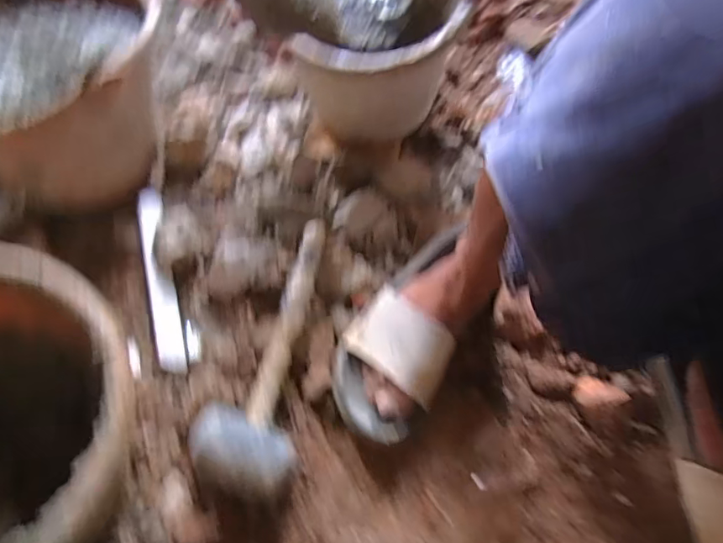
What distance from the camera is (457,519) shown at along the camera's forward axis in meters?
0.49

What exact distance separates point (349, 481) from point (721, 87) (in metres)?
0.45

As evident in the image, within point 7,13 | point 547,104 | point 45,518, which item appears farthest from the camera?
point 7,13

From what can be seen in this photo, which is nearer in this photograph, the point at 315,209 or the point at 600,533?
the point at 600,533

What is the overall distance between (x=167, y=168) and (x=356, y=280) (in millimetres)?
299

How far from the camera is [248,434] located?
47.9cm

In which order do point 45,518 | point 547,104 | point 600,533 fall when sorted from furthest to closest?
point 600,533, point 45,518, point 547,104

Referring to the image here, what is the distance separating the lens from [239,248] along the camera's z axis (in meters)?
0.61

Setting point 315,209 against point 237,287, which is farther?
point 315,209

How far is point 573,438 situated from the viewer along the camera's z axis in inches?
20.18

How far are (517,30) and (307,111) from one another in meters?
0.40

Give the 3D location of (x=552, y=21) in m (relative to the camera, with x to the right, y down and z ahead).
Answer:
(0.328, -0.431, 0.856)

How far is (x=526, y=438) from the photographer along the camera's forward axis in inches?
20.32

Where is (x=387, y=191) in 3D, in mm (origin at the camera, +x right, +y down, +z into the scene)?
(35, -111, 682)

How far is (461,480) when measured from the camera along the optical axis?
0.51 meters

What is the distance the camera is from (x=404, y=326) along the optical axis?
1.688 ft

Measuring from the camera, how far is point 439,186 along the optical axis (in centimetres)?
70.8

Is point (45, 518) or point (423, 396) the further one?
point (423, 396)

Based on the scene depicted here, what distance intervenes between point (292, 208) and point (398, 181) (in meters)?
0.15

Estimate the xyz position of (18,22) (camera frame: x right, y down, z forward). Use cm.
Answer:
(-37.8, -27.4, 54.1)

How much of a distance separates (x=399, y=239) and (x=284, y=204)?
15.8cm

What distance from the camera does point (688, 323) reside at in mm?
373

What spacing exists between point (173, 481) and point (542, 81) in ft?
1.58
